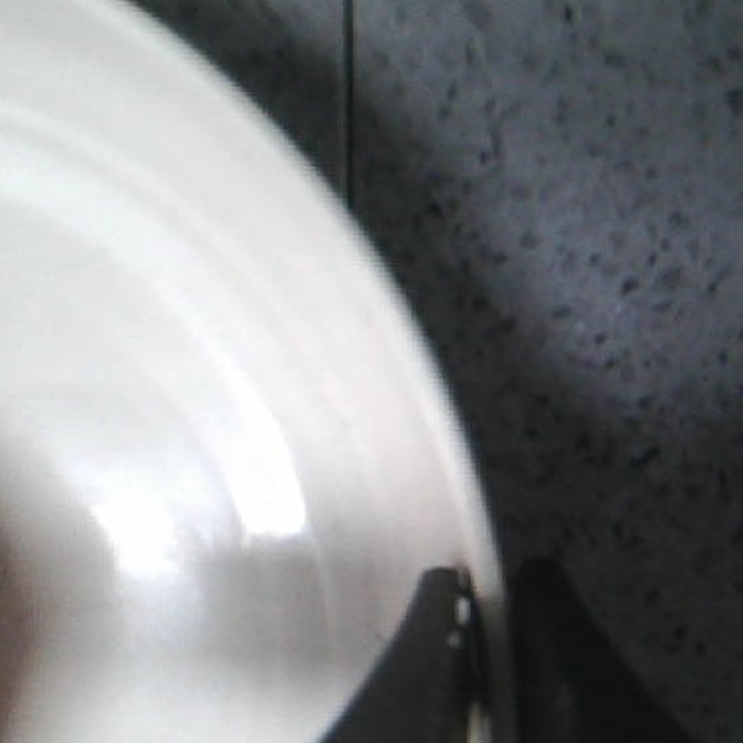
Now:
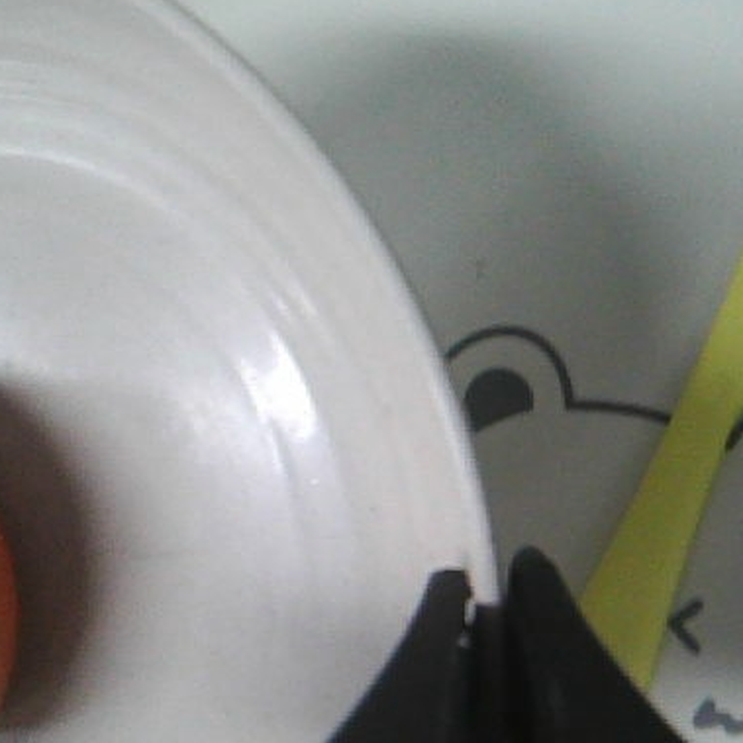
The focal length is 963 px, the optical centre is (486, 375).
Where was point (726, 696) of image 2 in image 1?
out of view
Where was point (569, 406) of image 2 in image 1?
out of view
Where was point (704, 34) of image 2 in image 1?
out of view
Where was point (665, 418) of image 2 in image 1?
out of view
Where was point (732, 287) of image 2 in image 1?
out of view
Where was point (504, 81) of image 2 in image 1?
out of view
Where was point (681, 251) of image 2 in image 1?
out of view
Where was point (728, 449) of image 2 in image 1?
out of view
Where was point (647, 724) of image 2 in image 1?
on the gripper
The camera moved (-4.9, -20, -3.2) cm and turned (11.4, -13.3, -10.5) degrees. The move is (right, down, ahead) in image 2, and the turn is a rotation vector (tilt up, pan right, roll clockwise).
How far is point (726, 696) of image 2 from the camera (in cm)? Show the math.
In image 1: out of view, so can't triangulate
Depth by eye ≈ 19.7 cm
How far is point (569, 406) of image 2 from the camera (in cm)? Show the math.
In image 1: out of view, so can't triangulate
Depth by eye ≈ 21.7 cm
